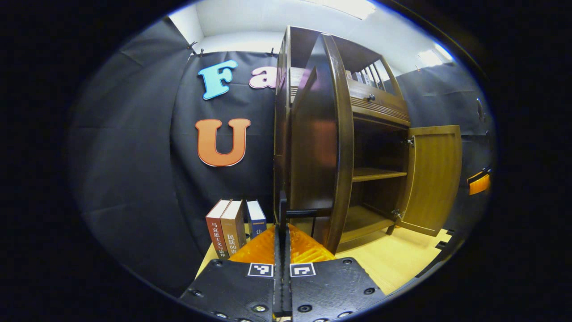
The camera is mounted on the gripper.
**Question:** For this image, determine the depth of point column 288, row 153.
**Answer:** I'd say 14.0 in.

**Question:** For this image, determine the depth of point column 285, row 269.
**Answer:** I'd say 2.5 in.

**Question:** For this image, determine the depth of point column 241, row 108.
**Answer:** I'd say 28.6 in.

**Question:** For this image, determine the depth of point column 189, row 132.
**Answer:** I'd say 24.9 in.

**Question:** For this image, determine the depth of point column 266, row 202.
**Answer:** I'd say 31.4 in.

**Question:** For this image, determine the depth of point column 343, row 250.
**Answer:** I'd say 17.5 in.

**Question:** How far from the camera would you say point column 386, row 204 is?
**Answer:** Its depth is about 21.9 in.

